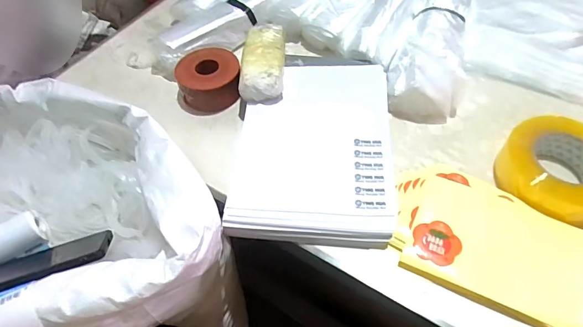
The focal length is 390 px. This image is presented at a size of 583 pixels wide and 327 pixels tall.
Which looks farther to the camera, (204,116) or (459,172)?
(204,116)

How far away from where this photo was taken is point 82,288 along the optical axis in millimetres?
395

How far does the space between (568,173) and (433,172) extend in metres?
0.19

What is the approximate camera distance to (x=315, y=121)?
557 millimetres

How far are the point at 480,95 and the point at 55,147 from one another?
2.104 ft

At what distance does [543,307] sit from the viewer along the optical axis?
0.42 m

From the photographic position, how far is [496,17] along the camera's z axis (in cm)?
67.2

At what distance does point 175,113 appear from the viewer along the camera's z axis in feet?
2.00

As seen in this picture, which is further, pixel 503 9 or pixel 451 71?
pixel 503 9

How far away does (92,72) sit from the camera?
0.69 metres

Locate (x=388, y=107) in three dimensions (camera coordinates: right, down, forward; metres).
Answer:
(0.146, -0.083, 0.590)

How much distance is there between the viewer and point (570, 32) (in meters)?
0.66

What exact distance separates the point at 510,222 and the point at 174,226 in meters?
0.39

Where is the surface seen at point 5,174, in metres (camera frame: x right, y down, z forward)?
(-0.395, 0.016, 0.544)

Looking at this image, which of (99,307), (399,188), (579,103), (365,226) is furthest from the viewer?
(579,103)

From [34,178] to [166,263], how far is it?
0.918 feet

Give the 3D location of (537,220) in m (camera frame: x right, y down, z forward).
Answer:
(0.294, 0.068, 0.469)

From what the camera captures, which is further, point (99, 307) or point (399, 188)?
point (399, 188)

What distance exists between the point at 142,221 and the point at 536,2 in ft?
2.47

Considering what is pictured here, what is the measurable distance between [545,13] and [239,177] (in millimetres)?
606

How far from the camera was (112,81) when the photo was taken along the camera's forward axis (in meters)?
0.67

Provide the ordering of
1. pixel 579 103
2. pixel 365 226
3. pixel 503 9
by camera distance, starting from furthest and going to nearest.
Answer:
pixel 503 9 → pixel 579 103 → pixel 365 226

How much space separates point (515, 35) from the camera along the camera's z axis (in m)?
0.65
